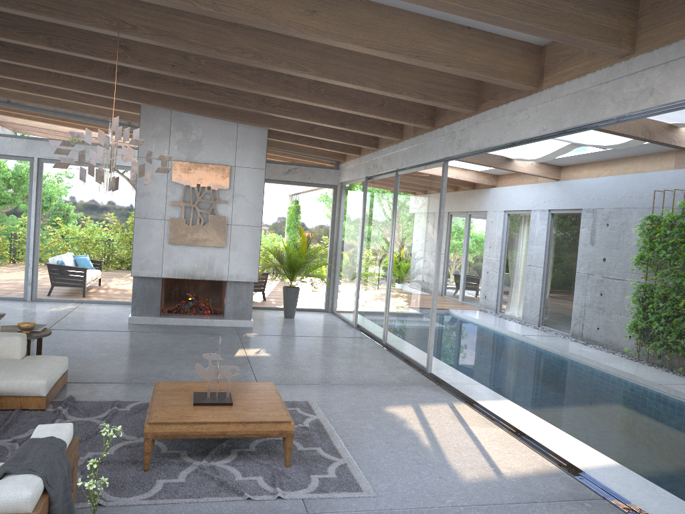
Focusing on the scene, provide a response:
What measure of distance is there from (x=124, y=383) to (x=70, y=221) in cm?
618

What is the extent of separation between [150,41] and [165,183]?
166 inches

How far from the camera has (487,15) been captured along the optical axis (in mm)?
3841

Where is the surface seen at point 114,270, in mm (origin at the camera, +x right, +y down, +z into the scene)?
(-4435, 266, 11517)

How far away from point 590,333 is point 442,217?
5.06 m

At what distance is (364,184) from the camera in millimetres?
10741

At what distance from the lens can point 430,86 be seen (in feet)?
20.5

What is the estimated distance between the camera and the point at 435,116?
7514 mm

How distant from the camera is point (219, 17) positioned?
464 centimetres

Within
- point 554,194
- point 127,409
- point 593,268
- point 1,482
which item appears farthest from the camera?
point 554,194

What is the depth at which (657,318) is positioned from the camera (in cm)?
911

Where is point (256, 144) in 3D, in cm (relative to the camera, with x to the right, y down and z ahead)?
(-144, -187, 991)

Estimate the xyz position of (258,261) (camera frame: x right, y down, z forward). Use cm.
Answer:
(-142, 7, 1004)

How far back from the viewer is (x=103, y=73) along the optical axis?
7.62 meters

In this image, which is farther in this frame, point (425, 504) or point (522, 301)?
point (522, 301)

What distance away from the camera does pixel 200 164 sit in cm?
967

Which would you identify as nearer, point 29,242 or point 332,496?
point 332,496

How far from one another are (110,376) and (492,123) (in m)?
4.86

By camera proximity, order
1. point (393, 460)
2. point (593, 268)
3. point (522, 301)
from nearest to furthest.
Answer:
point (393, 460)
point (593, 268)
point (522, 301)

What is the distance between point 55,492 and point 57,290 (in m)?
9.39

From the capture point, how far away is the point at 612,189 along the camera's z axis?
10.6 metres

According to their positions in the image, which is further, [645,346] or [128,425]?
[645,346]

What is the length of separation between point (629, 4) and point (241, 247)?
7107 millimetres
